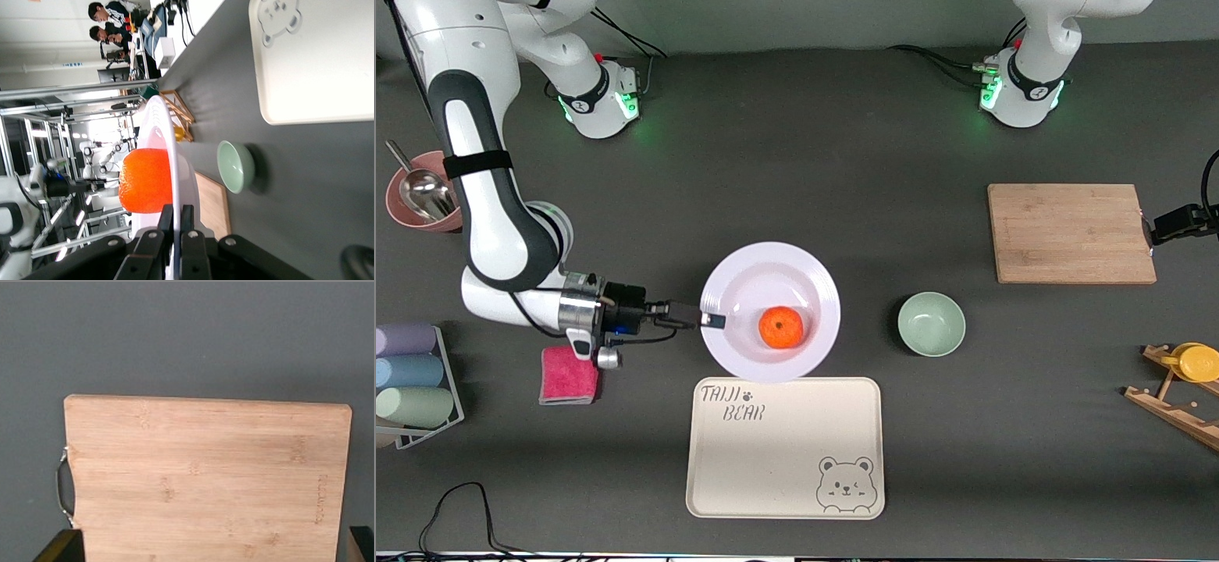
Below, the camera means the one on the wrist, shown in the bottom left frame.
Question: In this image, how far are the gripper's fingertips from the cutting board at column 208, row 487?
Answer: 15.2 inches

